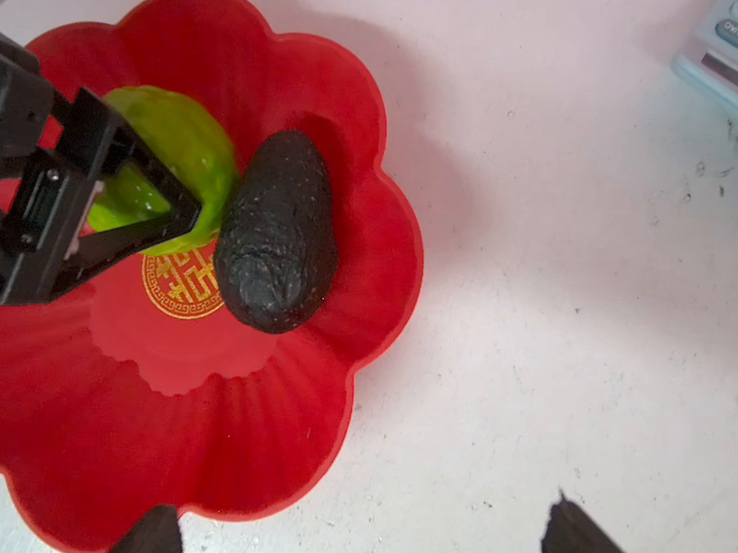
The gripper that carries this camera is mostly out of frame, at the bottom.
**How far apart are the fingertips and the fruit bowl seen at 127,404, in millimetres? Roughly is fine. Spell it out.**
two hundred seven millimetres

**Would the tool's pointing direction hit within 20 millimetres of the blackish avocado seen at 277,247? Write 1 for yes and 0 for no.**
0

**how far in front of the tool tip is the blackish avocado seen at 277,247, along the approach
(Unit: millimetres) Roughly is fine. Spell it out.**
one hundred thirty-six millimetres

